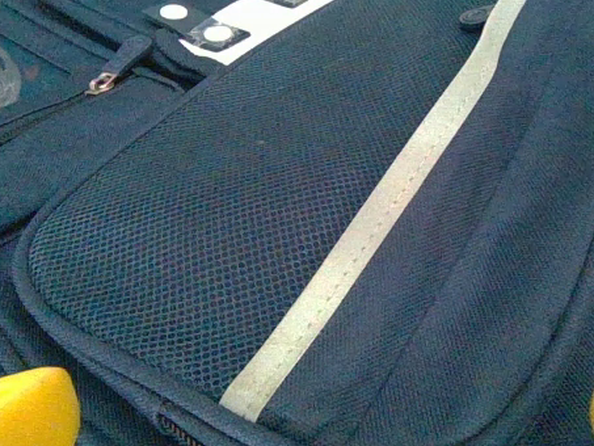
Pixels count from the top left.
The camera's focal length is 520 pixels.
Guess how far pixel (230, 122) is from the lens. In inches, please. 7.3 inches
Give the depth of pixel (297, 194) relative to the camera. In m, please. 0.153 metres
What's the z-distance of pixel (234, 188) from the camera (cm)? 15.9 centimetres
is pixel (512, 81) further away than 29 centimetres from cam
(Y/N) N
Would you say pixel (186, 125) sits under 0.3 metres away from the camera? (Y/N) Y
